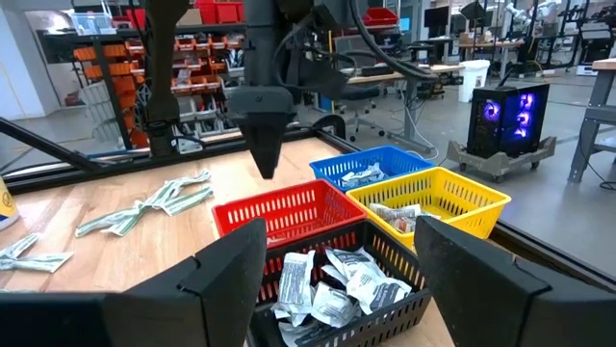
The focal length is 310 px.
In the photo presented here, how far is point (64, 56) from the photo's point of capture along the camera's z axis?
436.5 centimetres

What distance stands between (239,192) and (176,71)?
199.5 cm

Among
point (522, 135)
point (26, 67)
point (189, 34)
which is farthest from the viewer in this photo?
point (26, 67)

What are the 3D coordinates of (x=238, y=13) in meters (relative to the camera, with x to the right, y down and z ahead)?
(-0.487, -1.119, 2.145)

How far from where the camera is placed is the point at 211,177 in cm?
61.0

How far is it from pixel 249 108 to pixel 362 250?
0.590ft

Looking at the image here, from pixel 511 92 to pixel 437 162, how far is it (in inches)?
28.75

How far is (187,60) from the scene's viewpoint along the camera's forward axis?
2.167 metres

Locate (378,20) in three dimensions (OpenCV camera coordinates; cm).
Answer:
(109.6, -244.0, 488.2)

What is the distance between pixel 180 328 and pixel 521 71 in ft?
20.100

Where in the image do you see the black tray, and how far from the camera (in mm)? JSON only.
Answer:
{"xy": [395, 308], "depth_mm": 239}

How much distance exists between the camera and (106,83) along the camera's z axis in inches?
93.14

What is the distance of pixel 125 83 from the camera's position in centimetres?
241.4

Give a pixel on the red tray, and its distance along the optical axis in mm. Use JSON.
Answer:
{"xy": [279, 217], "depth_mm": 410}

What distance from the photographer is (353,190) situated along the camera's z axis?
386 mm

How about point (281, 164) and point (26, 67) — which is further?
point (26, 67)

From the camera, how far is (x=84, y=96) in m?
2.393

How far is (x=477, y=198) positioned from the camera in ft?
1.227

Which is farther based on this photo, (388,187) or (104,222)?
(104,222)
